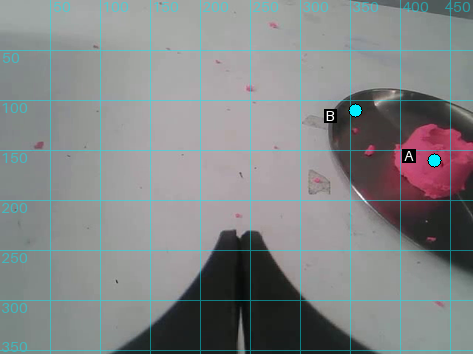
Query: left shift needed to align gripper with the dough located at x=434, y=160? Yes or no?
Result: No
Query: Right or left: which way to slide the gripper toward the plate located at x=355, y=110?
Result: Right
